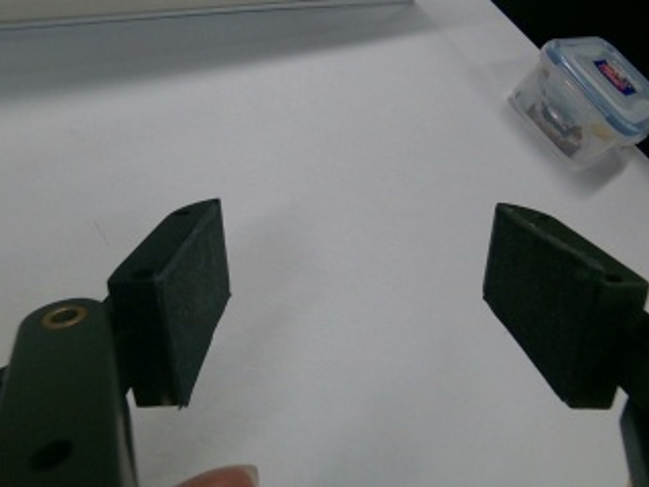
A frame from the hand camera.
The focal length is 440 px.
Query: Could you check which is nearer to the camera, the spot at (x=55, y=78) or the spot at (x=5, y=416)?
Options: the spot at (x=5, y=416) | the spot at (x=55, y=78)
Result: the spot at (x=5, y=416)
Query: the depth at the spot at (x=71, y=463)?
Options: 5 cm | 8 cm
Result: 5 cm
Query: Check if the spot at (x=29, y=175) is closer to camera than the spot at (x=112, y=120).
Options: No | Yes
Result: Yes
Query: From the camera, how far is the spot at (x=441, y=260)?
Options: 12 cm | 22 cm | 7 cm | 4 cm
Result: 22 cm
